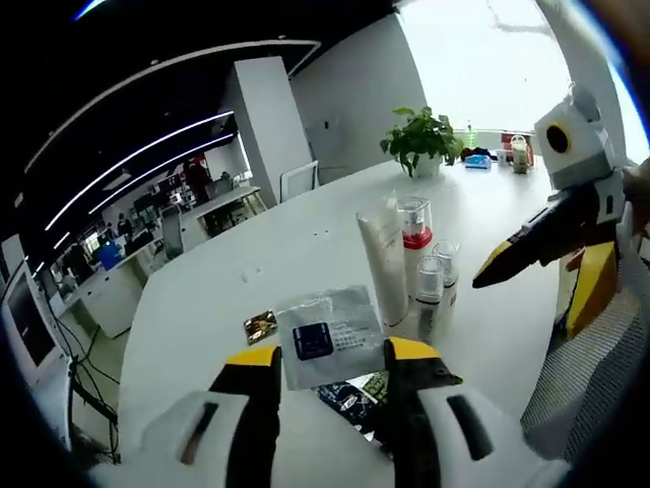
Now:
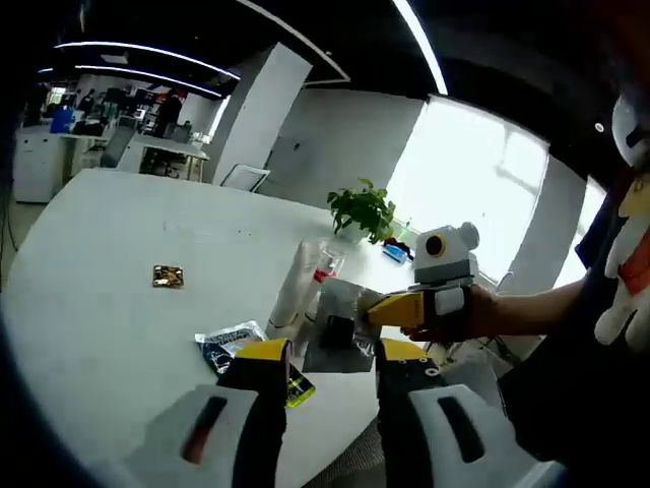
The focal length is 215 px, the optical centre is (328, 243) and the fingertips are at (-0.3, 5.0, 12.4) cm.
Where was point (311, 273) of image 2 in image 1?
[399, 246]
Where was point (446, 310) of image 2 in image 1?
[606, 214]
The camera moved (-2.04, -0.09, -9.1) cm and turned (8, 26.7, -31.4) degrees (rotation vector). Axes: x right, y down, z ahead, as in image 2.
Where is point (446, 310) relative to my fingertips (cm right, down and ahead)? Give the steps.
Match in image 1: (606, 214)
Lens distortion: too large to triangulate
Depth ~ 16.0 cm
Right of the camera ~ 10.2 cm
Down from the camera ~ 5.9 cm
Offset = (right, down, depth) - fingertips = (10.2, 5.9, 16.0) - (-0.3, 5.0, 12.4) = (10.5, 0.9, 3.6) cm
Would the fingertips close on that exact spot? no
